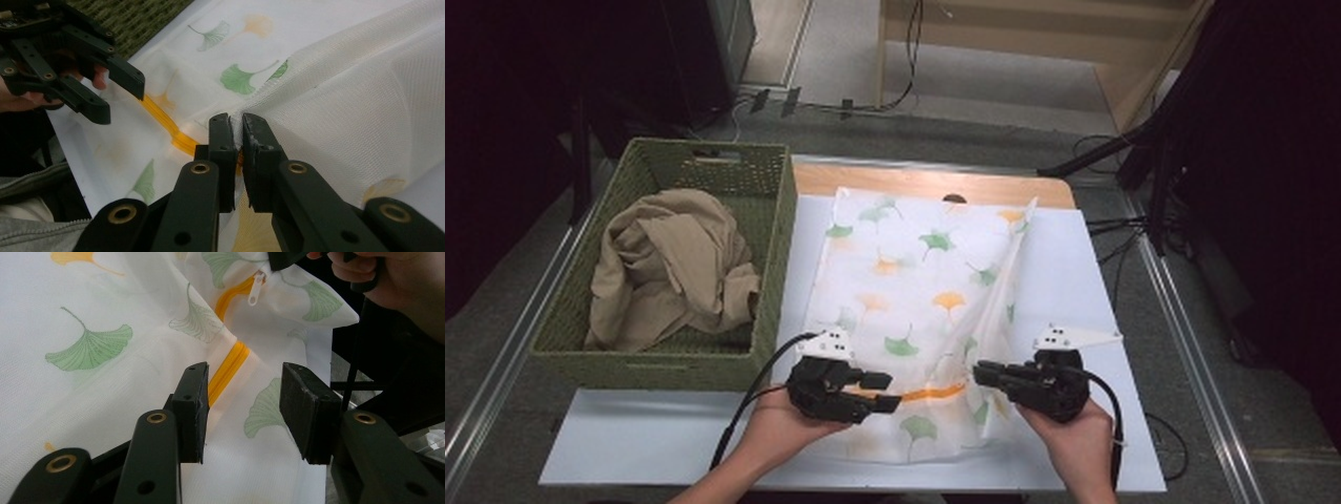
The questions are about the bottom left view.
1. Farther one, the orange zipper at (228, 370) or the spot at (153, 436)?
Of the orange zipper at (228, 370) and the spot at (153, 436), the one farther from the camera is the orange zipper at (228, 370).
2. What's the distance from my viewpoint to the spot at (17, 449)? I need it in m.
Measured from the camera, the spot at (17, 449) is 0.110 metres away.
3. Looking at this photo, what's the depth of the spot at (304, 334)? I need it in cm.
The spot at (304, 334) sits 27.1 centimetres from the camera.
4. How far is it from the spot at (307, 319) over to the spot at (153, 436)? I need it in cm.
The distance separating the spot at (307, 319) and the spot at (153, 436) is roughly 17.4 centimetres.
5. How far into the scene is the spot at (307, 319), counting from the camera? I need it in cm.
Relative to the camera, the spot at (307, 319) sits at a depth of 19.5 centimetres.
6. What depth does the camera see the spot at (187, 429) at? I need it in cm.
Measured from the camera, the spot at (187, 429) is 7.7 centimetres away.
